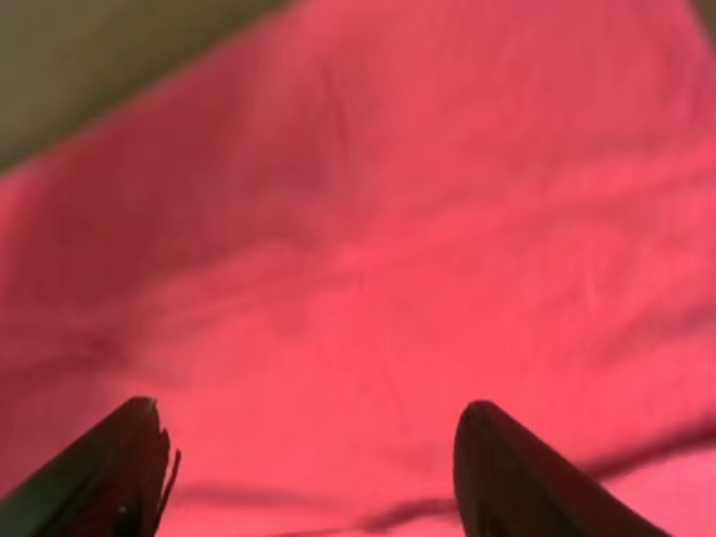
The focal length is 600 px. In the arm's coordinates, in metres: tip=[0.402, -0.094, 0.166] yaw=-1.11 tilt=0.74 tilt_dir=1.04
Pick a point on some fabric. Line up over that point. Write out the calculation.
Fabric: pixel (445, 204)
Going straight down, the gripper lands at: (495, 360)
Error right in the image ≈ -0.019 m
Error up in the image ≈ 0.067 m
Image right, in the arm's axes = (cos(yaw), sin(yaw)) = (cos(-1.11), sin(-1.11)) = (0.445, -0.896)
Image up, in the arm's axes = (-sin(yaw), cos(yaw)) = (0.896, 0.445)
Move = error right × image right + error up × image up = -0.019 × (0.445, -0.896) + 0.067 × (0.896, 0.445) = (0.052, 0.047) m
New position = tip + move = (0.402, -0.094) + (0.052, 0.047) = (0.454, -0.047) m
Length of the move = √(0.052² + 0.047²) = 0.070 m
Lined up to begin with (within 0.02 m)? 0.070 ≥ 0.02, so no
